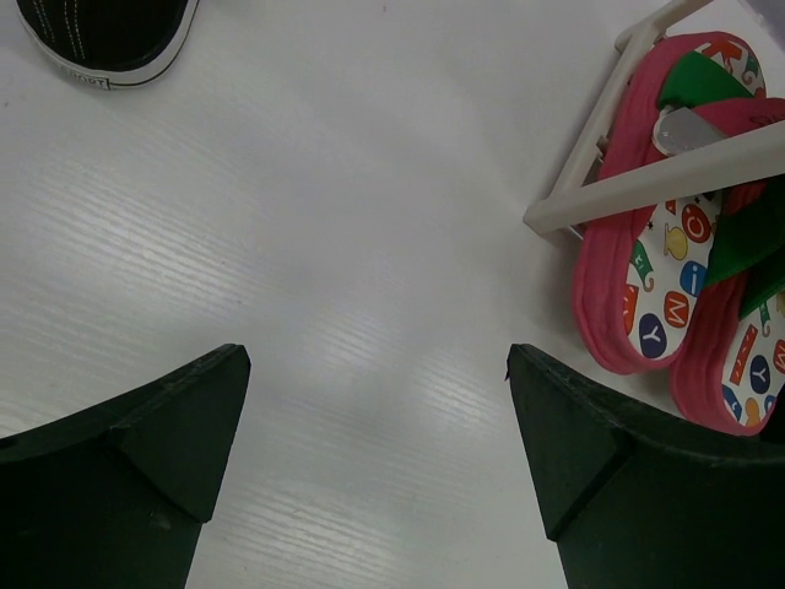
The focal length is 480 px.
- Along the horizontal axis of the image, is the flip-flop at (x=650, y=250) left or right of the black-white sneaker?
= right
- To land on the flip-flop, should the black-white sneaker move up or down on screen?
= down
